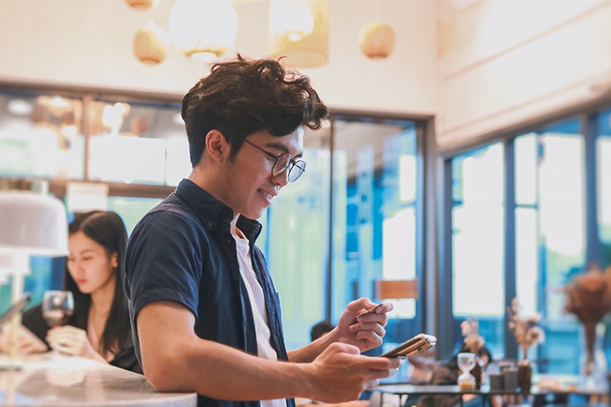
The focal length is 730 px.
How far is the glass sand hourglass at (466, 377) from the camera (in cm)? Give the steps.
Edge pixels: (466, 352), (466, 390)
True span ~ 17.6 cm
Apparent span = 390 - 352 = 38 px
Depth = focal length * true span / apparent span = 730 * 17.6 / 38 = 338.1 cm
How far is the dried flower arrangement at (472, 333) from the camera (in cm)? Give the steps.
Edge pixels: (465, 320), (476, 353)
True span ~ 17.5 cm
Apparent span = sqrt((476 - 465)**2 + (353 - 320)**2) = 35 px
Depth = focal length * true span / apparent span = 730 * 17.5 / 35 = 365.0 cm
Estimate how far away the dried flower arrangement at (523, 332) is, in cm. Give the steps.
Edge pixels: (514, 297), (535, 344)
True span ~ 27.0 cm
Apparent span = sqrt((535 - 514)**2 + (344 - 297)**2) = 51 px
Depth = focal length * true span / apparent span = 730 * 27.0 / 51 = 386.5 cm
